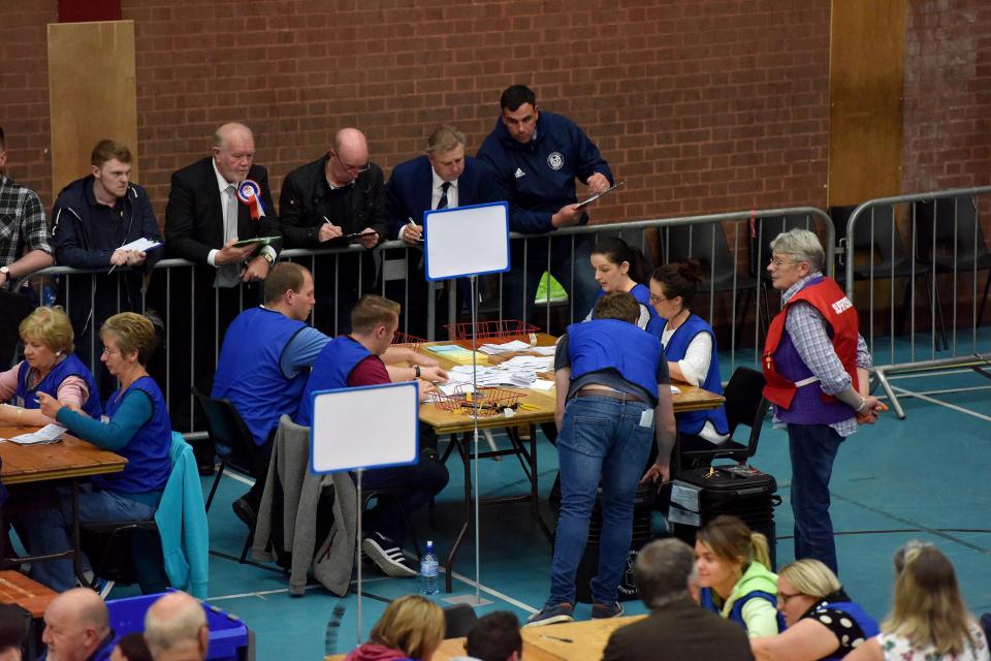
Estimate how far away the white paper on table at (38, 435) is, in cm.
1567.2
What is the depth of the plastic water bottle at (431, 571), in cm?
1668.7
